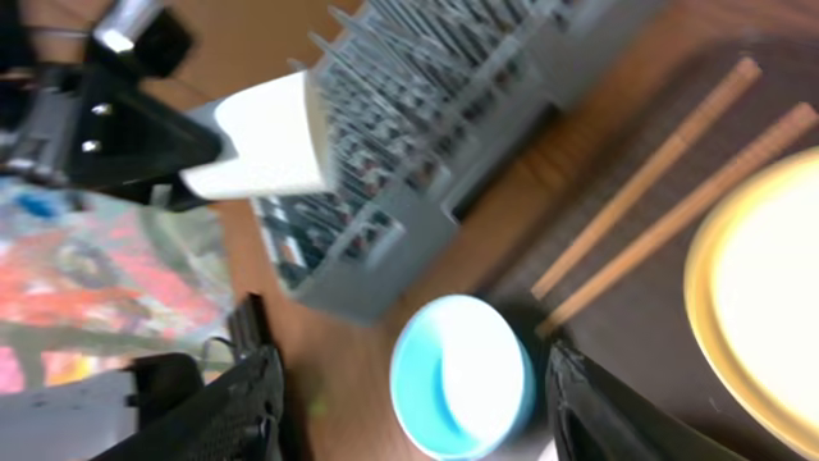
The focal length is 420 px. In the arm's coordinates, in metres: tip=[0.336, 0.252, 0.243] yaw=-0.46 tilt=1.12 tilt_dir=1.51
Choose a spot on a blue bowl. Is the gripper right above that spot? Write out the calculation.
Blue bowl: pixel (462, 377)
Where the gripper would land: (655, 443)
Error right in the picture ≈ -0.136 m
Error up in the picture ≈ 0.058 m
Picture right, in the arm's axes = (cos(yaw), sin(yaw)) = (cos(-0.46), sin(-0.46)) = (0.896, -0.444)
Picture up, in the arm's axes = (-sin(yaw), cos(yaw)) = (0.444, 0.896)
Move = error right * picture right + error up * picture up = -0.136 * (0.896, -0.444) + 0.058 * (0.444, 0.896) = (-0.096, 0.112) m
Goal = tip + move = (0.336, 0.252) + (-0.096, 0.112) = (0.240, 0.364) m
Distance to move = sqrt((-0.096)^2 + 0.112^2) = 0.148 m
Lined up (within 0.02 m)? 0.148 >= 0.02, so no
